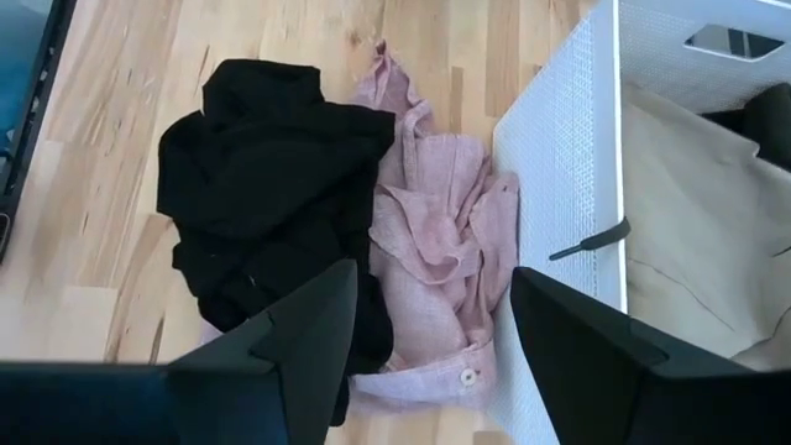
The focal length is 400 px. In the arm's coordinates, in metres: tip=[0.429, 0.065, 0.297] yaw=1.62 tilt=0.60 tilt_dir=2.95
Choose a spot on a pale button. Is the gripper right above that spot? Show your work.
Pale button: at (467, 376)
Going straight down, the gripper lands at: (365, 307)
Gap right in the image ≈ 0.080 m
Gap up in the image ≈ -0.051 m
Image right, in the arm's axes = (cos(yaw), sin(yaw)) = (cos(1.62), sin(1.62)) = (-0.049, 0.999)
Image up, in the arm's axes = (-sin(yaw), cos(yaw)) = (-0.999, -0.049)
Move = gap right × image right + gap up × image up = 0.080 × (-0.049, 0.999) + (-0.051) × (-0.999, -0.049) = (0.047, 0.082) m
New position = tip + move = (0.429, 0.065) + (0.047, 0.082) = (0.476, 0.147) m
Length of the move = √(0.047² + 0.082²) = 0.095 m
Lined up (within 0.02 m)? 0.095 ≥ 0.02, so no
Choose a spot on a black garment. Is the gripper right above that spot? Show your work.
Black garment: at (270, 160)
Going straight down, the gripper lands at: (365, 307)
Gap right in the image ≈ -0.075 m
Gap up in the image ≈ 0.105 m
Image right, in the arm's axes = (cos(yaw), sin(yaw)) = (cos(1.62), sin(1.62)) = (-0.049, 0.999)
Image up, in the arm's axes = (-sin(yaw), cos(yaw)) = (-0.999, -0.049)
Move = gap right × image right + gap up × image up = -0.075 × (-0.049, 0.999) + 0.105 × (-0.999, -0.049) = (-0.101, -0.080) m
New position = tip + move = (0.429, 0.065) + (-0.101, -0.080) = (0.328, -0.015) m
Length of the move = √((-0.101)² + (-0.080)²) = 0.129 m
Lined up (within 0.02 m)? 0.129 ≥ 0.02, so no
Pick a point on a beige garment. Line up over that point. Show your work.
Beige garment: at (707, 195)
Going straight down, the gripper lands at: (365, 307)
Gap right in the image ≈ 0.243 m
Gap up in the image ≈ 0.080 m
Image right, in the arm's axes = (cos(yaw), sin(yaw)) = (cos(1.62), sin(1.62)) = (-0.049, 0.999)
Image up, in the arm's axes = (-sin(yaw), cos(yaw)) = (-0.999, -0.049)
Move = gap right × image right + gap up × image up = 0.243 × (-0.049, 0.999) + 0.080 × (-0.999, -0.049) = (-0.092, 0.239) m
New position = tip + move = (0.429, 0.065) + (-0.092, 0.239) = (0.337, 0.304) m
Length of the move = √((-0.092)² + 0.239²) = 0.256 m
Lined up before moving (within 0.02 m)? 0.256 ≥ 0.02, so no
